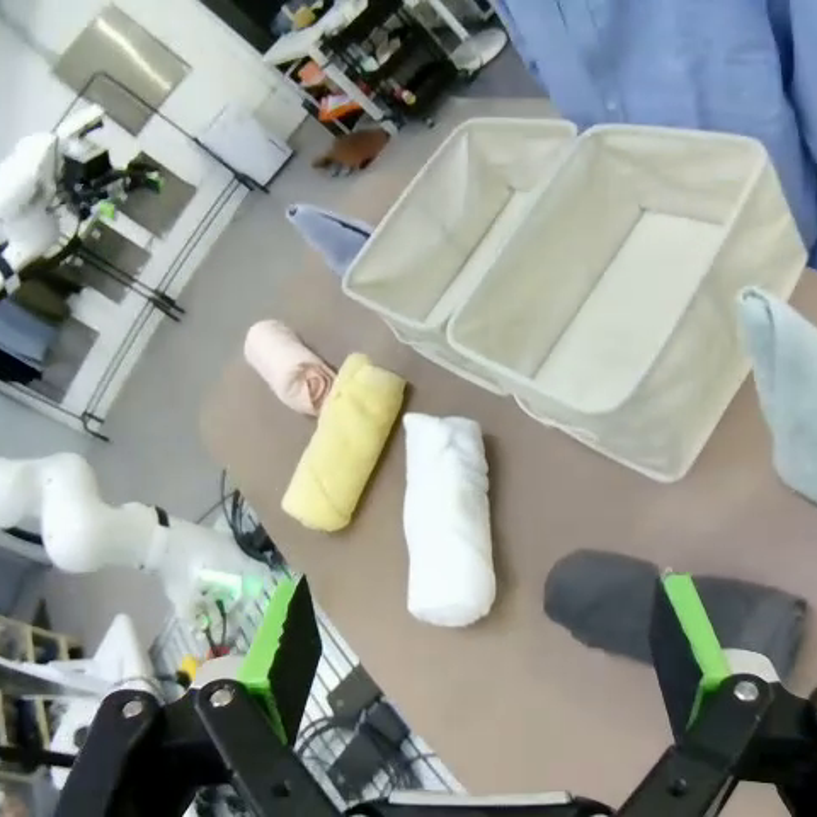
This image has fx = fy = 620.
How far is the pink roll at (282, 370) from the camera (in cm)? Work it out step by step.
Actual span ≈ 7.6 cm
Edges: (269, 385), (305, 348)
Apparent span = sqrt((305 - 269)^2 + (385 - 348)^2) = 52 px
Depth = focal length * actual span / apparent span = 620 * 7.6 / 52 = 90.6 cm
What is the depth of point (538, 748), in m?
0.495
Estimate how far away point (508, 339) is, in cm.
62.4
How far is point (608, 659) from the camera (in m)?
0.497
